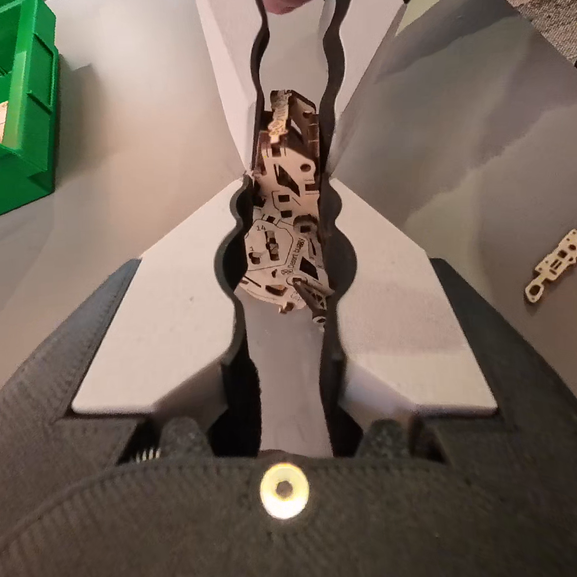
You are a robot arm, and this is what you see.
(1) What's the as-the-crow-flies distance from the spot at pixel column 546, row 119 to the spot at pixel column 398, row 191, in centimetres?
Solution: 9.3 cm
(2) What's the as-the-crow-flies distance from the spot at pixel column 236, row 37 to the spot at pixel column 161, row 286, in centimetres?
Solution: 8.7 cm
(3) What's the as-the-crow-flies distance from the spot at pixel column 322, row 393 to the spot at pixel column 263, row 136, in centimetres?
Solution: 12.1 cm
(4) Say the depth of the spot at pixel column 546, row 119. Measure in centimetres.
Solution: 20.9 cm
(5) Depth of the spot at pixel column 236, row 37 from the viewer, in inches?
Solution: 4.6 in
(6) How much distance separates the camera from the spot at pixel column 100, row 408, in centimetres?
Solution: 6.7 cm
